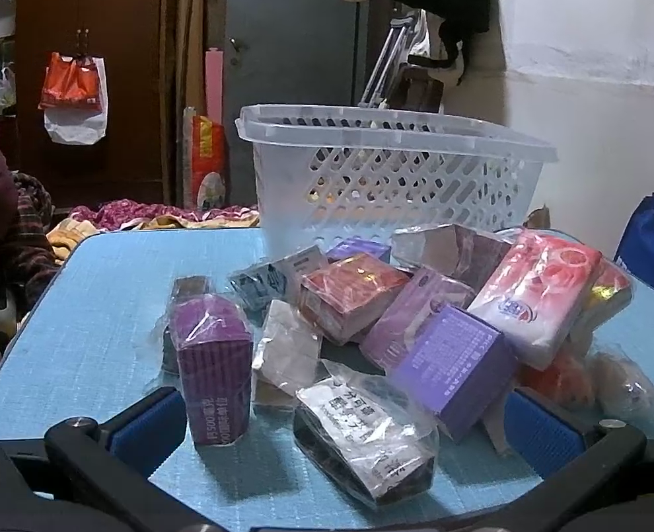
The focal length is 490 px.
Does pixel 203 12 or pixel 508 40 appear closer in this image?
pixel 508 40

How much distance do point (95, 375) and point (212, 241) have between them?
236 millimetres

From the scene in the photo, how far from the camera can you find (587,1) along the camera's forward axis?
930mm

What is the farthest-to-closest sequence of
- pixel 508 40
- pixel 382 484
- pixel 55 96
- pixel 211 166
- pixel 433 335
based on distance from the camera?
1. pixel 211 166
2. pixel 55 96
3. pixel 508 40
4. pixel 433 335
5. pixel 382 484

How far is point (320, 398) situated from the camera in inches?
9.18

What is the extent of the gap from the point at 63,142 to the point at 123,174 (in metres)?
0.370

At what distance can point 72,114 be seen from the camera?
2124 mm

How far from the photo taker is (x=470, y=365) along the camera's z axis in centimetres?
22.6

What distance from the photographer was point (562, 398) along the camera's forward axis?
25.4cm

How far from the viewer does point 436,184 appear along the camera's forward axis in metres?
0.409

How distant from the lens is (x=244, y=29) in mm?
2525

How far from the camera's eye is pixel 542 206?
4.019ft

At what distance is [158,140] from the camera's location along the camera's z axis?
2.356 m

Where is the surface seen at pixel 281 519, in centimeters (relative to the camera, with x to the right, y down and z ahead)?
(-2.1, 11.1, 19.5)

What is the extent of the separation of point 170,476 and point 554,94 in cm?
123.9

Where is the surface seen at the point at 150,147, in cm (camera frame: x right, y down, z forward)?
(-90.3, -60.5, 235.7)

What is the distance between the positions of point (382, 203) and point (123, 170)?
7.493 feet

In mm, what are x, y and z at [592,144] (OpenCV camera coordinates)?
(615, -287, 999)

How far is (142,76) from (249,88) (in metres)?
0.674

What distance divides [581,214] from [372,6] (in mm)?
2139

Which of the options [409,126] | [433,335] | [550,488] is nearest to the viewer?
[550,488]

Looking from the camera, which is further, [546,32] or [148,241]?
[546,32]

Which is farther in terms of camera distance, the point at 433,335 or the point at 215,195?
the point at 215,195
